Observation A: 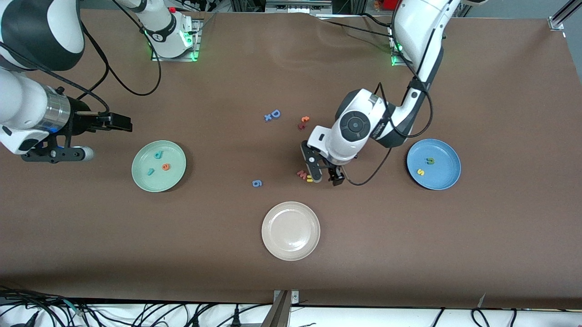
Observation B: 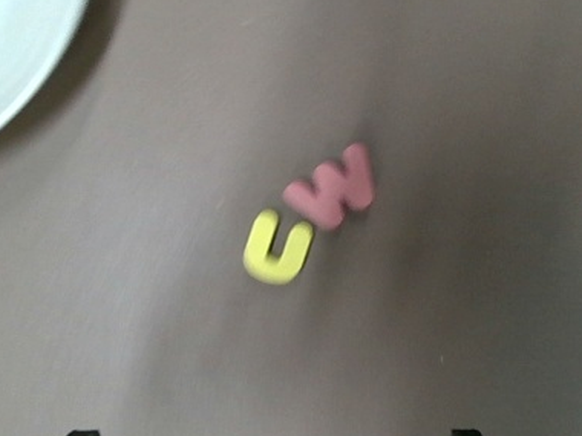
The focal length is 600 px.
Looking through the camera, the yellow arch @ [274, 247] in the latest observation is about 23.9 centimeters away.
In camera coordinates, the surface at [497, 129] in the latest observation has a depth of 24.0 centimeters.
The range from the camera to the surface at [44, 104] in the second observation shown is 23.6 centimeters.
